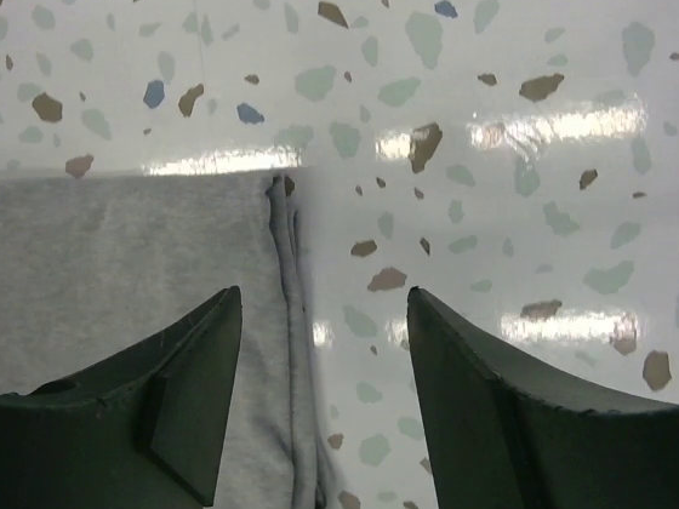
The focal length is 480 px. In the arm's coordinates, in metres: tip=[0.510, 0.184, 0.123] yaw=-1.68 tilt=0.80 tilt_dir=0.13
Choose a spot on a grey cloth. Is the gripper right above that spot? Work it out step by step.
Grey cloth: pixel (79, 268)
Spot straight below the gripper: (371, 256)
Error right in the picture ≈ -0.177 m
Error up in the picture ≈ -0.013 m
Picture right, in the arm's axes = (cos(yaw), sin(yaw)) = (cos(-1.68), sin(-1.68)) = (-0.109, -0.994)
Picture up, in the arm's axes = (-sin(yaw), cos(yaw)) = (0.994, -0.109)
Move = error right × picture right + error up × picture up = -0.177 × (-0.109, -0.994) + (-0.013) × (0.994, -0.109) = (0.006, 0.177) m
Target = tip + move = (0.510, 0.184) + (0.006, 0.177) = (0.516, 0.361) m
Distance to move = √(0.006² + 0.177²) = 0.177 m
Lined up (within 0.02 m)? 0.177 ≥ 0.02, so no
